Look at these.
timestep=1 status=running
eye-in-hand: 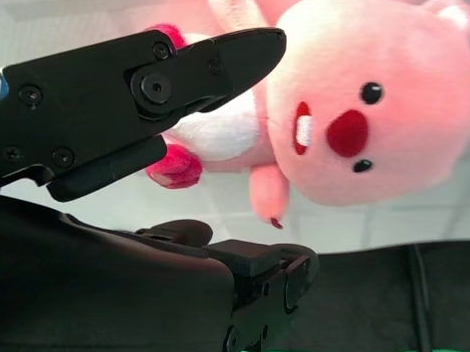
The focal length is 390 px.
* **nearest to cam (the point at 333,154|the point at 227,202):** the point at 333,154
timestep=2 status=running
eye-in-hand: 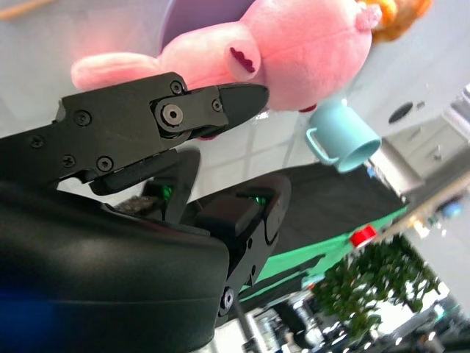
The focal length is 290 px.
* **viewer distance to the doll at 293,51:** 207 millimeters
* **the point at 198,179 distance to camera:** 485 millimeters
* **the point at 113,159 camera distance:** 77 millimeters
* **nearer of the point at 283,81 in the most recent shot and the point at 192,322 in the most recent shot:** the point at 192,322 in the most recent shot
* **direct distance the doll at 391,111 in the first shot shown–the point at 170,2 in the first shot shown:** 141 millimeters
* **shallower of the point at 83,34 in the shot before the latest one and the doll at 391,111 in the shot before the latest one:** the doll at 391,111 in the shot before the latest one
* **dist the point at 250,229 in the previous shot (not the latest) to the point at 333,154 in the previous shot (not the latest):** 273 millimeters
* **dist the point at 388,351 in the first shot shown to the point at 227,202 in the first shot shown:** 455 millimeters
